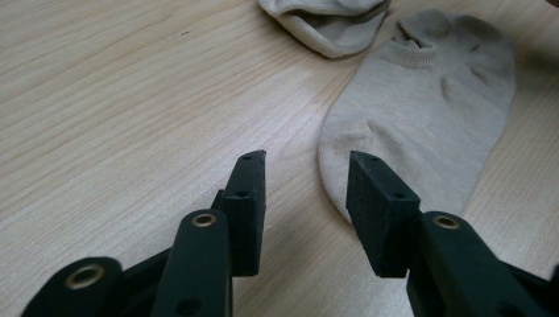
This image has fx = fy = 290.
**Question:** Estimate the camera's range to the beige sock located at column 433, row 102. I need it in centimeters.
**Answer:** 16.8

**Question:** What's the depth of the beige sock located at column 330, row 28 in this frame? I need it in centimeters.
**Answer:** 19.0

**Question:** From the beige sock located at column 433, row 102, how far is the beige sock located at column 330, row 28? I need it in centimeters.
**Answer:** 8.1

